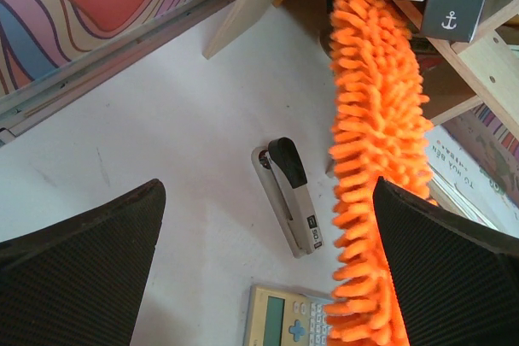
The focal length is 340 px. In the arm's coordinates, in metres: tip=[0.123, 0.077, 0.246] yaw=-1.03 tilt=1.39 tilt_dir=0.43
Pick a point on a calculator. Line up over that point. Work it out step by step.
Calculator: at (286, 321)
Going straight down, the gripper lands at: (141, 261)
Error right in the image ≈ 0.161 m
Error up in the image ≈ -0.054 m
Image right, in the arm's axes = (cos(yaw), sin(yaw)) = (cos(-1.03), sin(-1.03)) = (0.515, -0.857)
Image up, in the arm's axes = (-sin(yaw), cos(yaw)) = (0.857, 0.515)
Move = error right × image right + error up × image up = 0.161 × (0.515, -0.857) + (-0.054) × (0.857, 0.515) = (0.037, -0.166) m
Goal = tip + move = (0.123, 0.077) + (0.037, -0.166) = (0.160, -0.089) m
Length of the move = √(0.037² + (-0.166)²) = 0.170 m
Already lined up (within 0.02 m)? 0.170 ≥ 0.02, so no
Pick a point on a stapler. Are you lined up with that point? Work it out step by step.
Stapler: at (276, 161)
Going straight down, the gripper lands at: (141, 261)
Error right in the image ≈ 0.132 m
Error up in the image ≈ 0.123 m
Image right, in the arm's axes = (cos(yaw), sin(yaw)) = (cos(-1.03), sin(-1.03)) = (0.515, -0.857)
Image up, in the arm's axes = (-sin(yaw), cos(yaw)) = (0.857, 0.515)
Move = error right × image right + error up × image up = 0.132 × (0.515, -0.857) + 0.123 × (0.857, 0.515) = (0.173, -0.050) m
Goal = tip + move = (0.123, 0.077) + (0.173, -0.050) = (0.296, 0.027) m
Length of the move = √(0.173² + (-0.050)²) = 0.180 m
Lined up (within 0.02 m)? 0.180 ≥ 0.02, so no
